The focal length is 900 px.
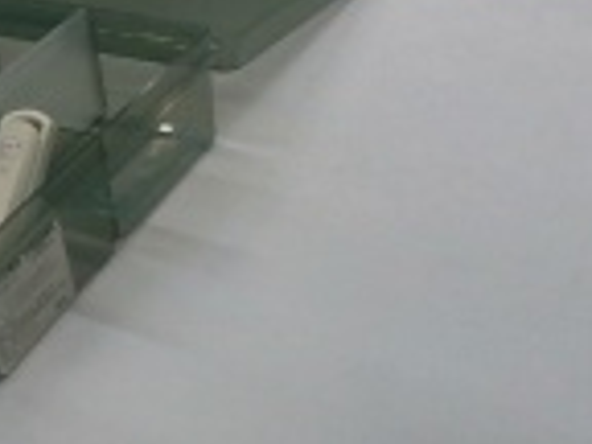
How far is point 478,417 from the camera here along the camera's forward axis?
0.215m

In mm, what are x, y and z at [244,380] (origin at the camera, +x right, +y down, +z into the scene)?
(-13, 40, 226)

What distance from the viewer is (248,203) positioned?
11.19 inches

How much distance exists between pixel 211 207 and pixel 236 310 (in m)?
0.048

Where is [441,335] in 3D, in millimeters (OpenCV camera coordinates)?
(36, 29, 237)

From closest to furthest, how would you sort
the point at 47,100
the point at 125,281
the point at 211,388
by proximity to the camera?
1. the point at 211,388
2. the point at 125,281
3. the point at 47,100

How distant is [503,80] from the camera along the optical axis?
0.334 m

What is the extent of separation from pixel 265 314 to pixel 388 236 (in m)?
0.047

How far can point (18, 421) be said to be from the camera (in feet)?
0.707

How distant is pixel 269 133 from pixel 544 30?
117 mm

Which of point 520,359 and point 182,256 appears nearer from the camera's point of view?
point 520,359

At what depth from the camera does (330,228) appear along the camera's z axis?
273 mm

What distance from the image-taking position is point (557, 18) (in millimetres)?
367

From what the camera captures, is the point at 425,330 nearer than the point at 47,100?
Yes

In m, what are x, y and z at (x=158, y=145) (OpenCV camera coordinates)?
(-0.042, -0.023, 0.272)

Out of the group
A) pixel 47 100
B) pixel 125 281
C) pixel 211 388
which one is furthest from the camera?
pixel 47 100

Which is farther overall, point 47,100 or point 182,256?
point 47,100

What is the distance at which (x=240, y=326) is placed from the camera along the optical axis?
241 mm

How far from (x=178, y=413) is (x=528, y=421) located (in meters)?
0.082

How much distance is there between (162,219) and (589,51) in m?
0.169

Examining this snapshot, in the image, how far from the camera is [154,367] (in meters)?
0.230

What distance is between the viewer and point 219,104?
333 millimetres

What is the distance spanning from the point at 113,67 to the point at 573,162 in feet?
0.499
